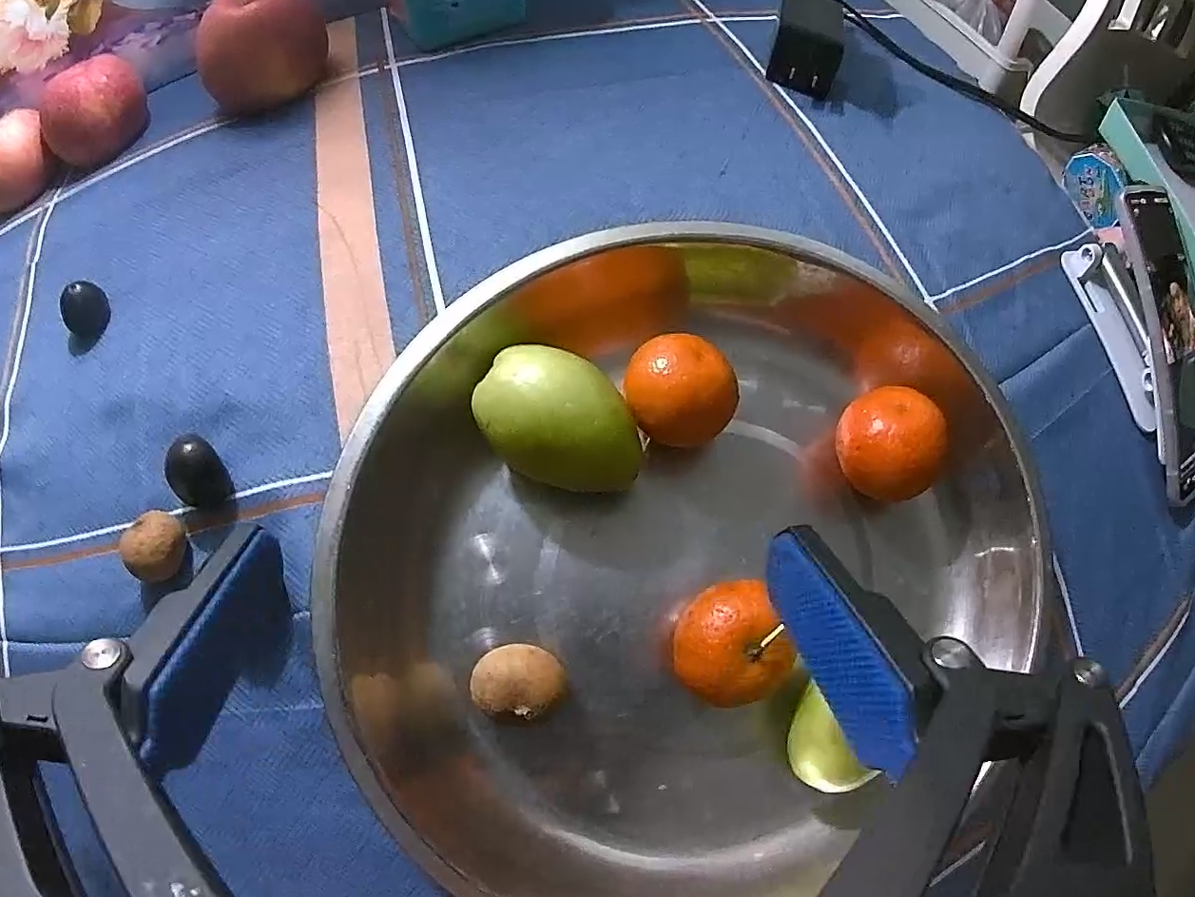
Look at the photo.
| distance from camera to the black adapter | 23.9cm. |
| the black adapter located at (810, 29)–the metal bowl located at (642, 815) distance | 34.5cm. |
| the green fruit located at (551, 416)_width | 5.1cm. |
